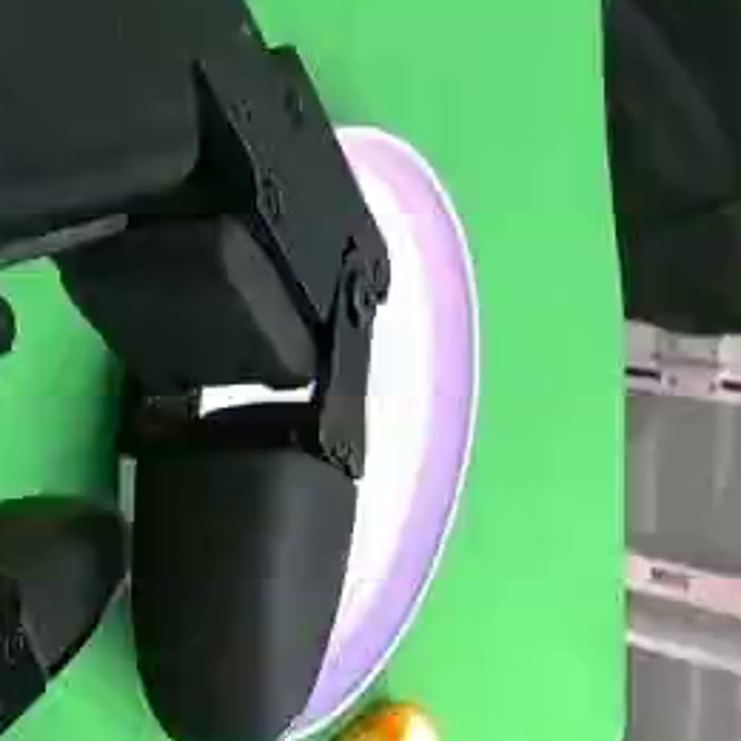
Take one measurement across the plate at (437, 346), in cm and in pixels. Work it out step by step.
Actual size ≈ 18.5 cm
Edges: (376, 677), (415, 154)
Size in the image = √((415 − 376)² + (677 − 154)²) = 524 px
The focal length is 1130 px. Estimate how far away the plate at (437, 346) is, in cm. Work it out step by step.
Distance = focal length × actual size / size in the image = 1130 × 18.5 / 524 = 39.9 cm
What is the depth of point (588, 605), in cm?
73.1
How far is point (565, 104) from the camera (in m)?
0.540
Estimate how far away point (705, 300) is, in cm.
107.7
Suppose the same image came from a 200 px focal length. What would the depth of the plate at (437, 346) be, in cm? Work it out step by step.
Distance = focal length × actual size / size in the image = 200 × 18.5 / 524 = 7.1 cm
